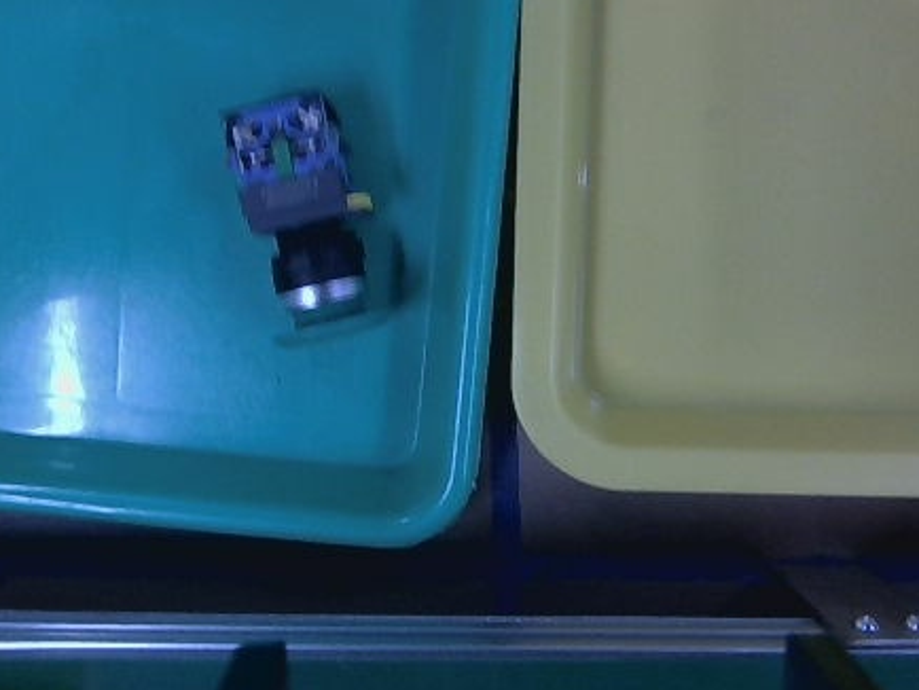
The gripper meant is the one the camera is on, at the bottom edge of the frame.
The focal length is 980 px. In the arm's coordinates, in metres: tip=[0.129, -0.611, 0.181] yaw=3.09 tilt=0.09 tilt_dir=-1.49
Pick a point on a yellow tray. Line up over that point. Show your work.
Yellow tray: at (824, 178)
Spot straight below the gripper: (502, 476)
Gap right in the image ≈ 0.108 m
Gap up in the image ≈ 0.100 m
Image right, in the arm's axes = (cos(yaw), sin(yaw)) = (cos(3.09), sin(3.09)) = (-0.999, 0.052)
Image up, in the arm's axes = (-sin(yaw), cos(yaw)) = (-0.052, -0.999)
Move = gap right × image right + gap up × image up = 0.108 × (-0.999, 0.052) + 0.100 × (-0.052, -0.999) = (-0.113, -0.094) m
Goal = tip + move = (0.129, -0.611) + (-0.113, -0.094) = (0.016, -0.705) m
Distance to move = √((-0.113)² + (-0.094)²) = 0.147 m
Lined up before moving (within 0.02 m)? 0.147 ≥ 0.02, so no
